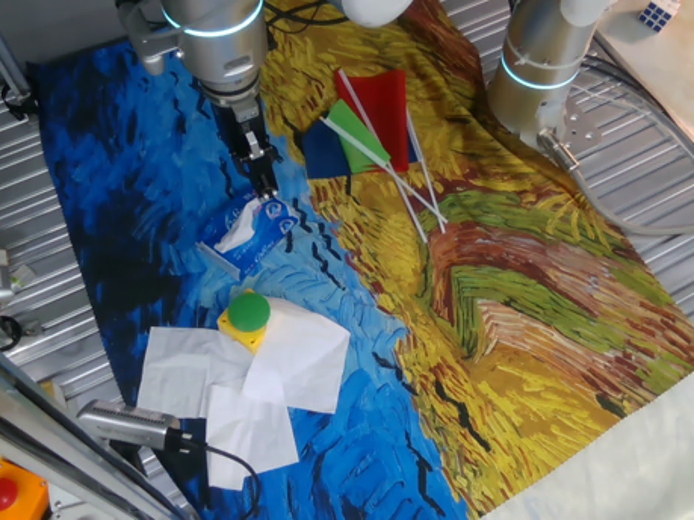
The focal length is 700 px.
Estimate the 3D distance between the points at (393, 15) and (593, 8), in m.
0.415
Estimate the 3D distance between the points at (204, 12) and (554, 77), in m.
0.601
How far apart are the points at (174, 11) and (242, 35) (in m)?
0.070
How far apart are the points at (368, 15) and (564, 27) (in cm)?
44.3
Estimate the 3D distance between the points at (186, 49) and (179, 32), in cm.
2.2
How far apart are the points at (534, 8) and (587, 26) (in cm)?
7.9
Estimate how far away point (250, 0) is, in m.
0.676
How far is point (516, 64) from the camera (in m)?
1.072
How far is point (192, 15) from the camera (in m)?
0.661
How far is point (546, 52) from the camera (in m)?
1.019
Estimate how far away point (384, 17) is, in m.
0.657
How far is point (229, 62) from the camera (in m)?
0.721
